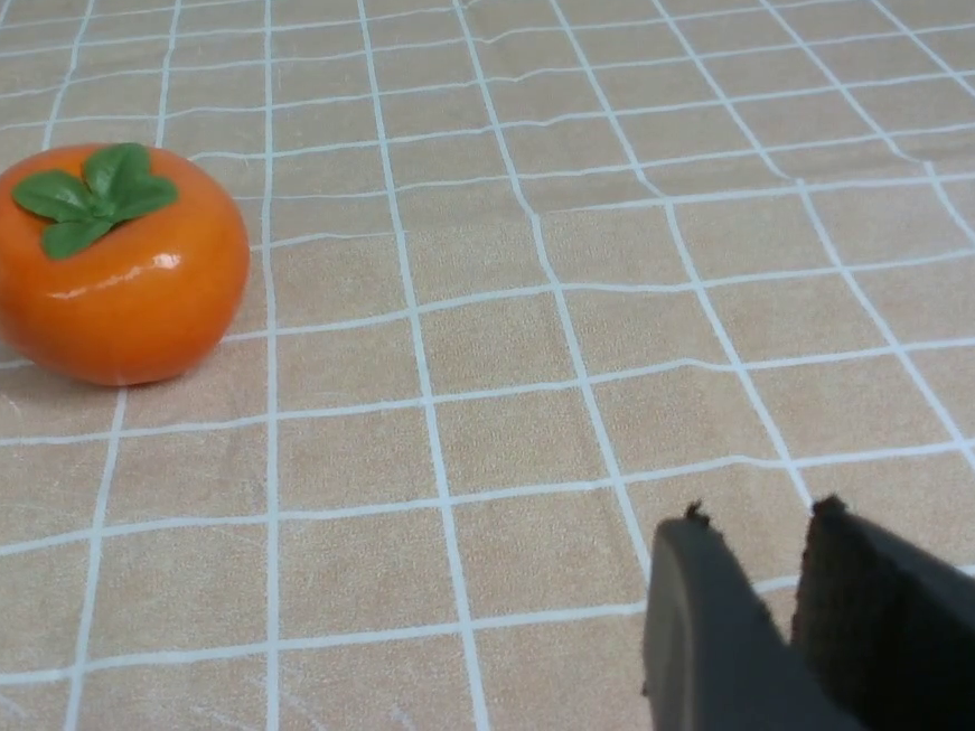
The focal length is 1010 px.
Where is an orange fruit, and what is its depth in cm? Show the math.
Position in the image: (108, 242)
Edges: (107, 144), (107, 385)
Apparent size = 385 - 144 = 241 px
Physical size ≈ 7.7 cm
Distance from the camera = focal length * physical size / apparent size = 1010 * 7.7 / 241 = 32.3 cm
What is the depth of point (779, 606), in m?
0.25
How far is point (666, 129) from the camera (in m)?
0.41
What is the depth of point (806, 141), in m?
0.40
